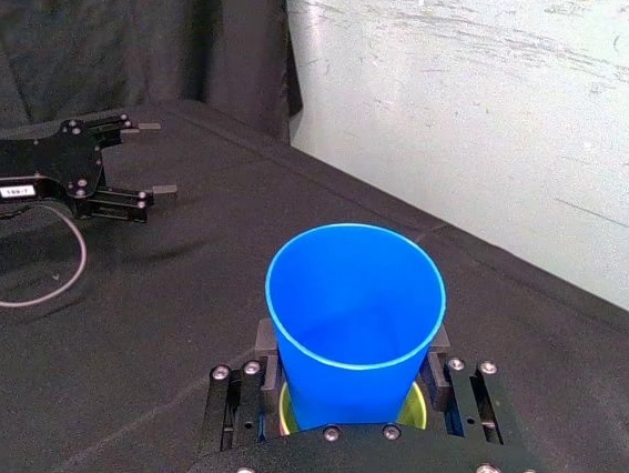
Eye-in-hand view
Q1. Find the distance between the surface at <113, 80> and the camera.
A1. Somewhere near 749 mm.

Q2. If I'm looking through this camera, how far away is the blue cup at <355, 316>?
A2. Maybe 196 mm.

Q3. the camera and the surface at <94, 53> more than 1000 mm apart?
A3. No

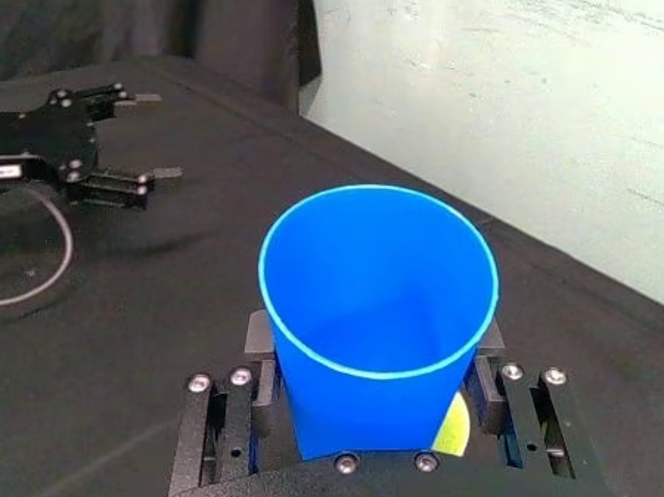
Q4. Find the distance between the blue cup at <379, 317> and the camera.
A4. Somewhere near 201 mm.

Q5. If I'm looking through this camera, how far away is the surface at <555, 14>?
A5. Maybe 694 mm.

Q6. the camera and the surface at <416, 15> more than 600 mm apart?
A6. Yes

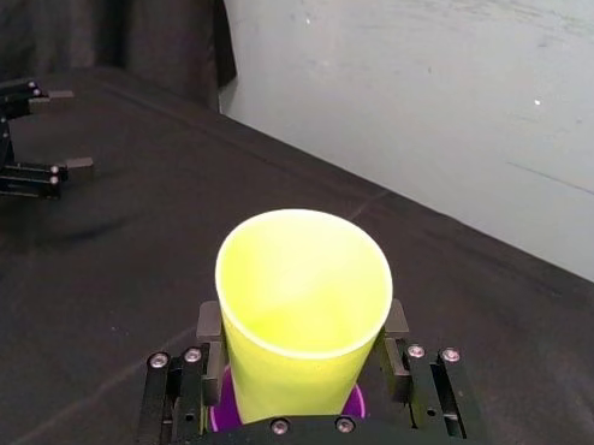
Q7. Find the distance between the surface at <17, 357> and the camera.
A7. Somewhere near 297 mm.

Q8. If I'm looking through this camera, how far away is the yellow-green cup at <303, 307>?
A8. Maybe 203 mm.

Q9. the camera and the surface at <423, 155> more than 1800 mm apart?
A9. No

